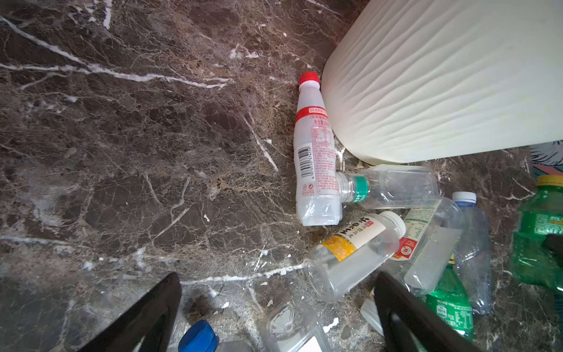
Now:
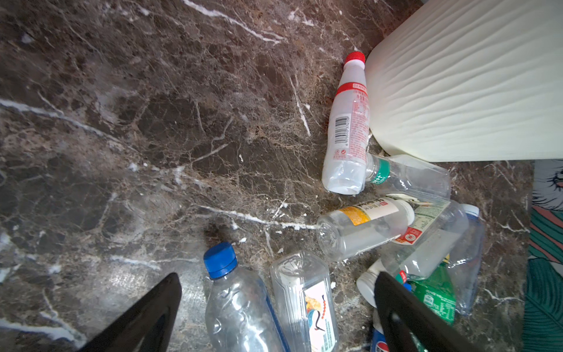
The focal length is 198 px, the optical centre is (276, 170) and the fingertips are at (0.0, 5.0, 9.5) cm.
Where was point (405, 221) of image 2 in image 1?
[395, 236]
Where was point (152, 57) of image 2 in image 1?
[89, 143]
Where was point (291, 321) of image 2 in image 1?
out of view
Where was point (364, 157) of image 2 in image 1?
[334, 185]
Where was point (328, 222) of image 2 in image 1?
[313, 262]
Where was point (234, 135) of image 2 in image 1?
[194, 196]
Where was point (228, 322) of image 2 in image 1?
out of view
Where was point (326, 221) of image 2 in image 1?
[310, 261]
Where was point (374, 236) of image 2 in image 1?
[366, 261]
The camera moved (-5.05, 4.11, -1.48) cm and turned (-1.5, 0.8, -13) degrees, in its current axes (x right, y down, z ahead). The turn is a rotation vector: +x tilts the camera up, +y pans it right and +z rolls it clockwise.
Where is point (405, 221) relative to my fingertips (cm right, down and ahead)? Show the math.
Same point in image 1: (395, 236)
Lens distortion: small
With the camera's turn undone = (395, 236) rotated by (1.5, -0.8, 13) degrees = (373, 254)
Disparity in y = 254 - 221 = 33 px
Pixels from centre = 254 - 170 = 84 px
Depth = (focal length * move down - pixels from centre * move ahead) / disparity = (198 * 4.11 - 84 * (-1.48)) / 33 = (813.78 - (-124.32)) / 33 = 938.1 / 33 = 28.4 cm
Right of the camera ≈ 18.6 cm
Down from the camera ≈ 6.8 cm
Offset = (right, down, depth) - fingertips = (18.6, 6.8, 28.4) - (0.0, 5.0, 9.5) = (18.6, 1.8, 18.9) cm
Between the fingers? no
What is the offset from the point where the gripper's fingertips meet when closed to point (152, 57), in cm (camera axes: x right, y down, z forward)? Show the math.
Same point in image 1: (89, 143)
Lens distortion: small
With the camera's turn undone = (89, 143) rotated by (1.5, -0.8, 13) degrees = (94, 95)
Disparity in x = 94 - 152 = -58 px
Pixels from centre = 94 - 276 = -182 px
Depth = (focal length * move right - pixels from centre * move ahead) / disparity = (198 * (-5.05) - (-182) * (-1.48)) / (-58) = (-999.9 - 269.36) / (-58) = -1269.26 / (-58) = 21.9 cm
Right of the camera ≈ -13.7 cm
Down from the camera ≈ -11.8 cm
Offset = (right, down, depth) - fingertips = (-13.7, -11.8, 21.9) - (0.0, 5.0, 9.5) = (-13.7, -16.8, 12.4) cm
Between the fingers? no
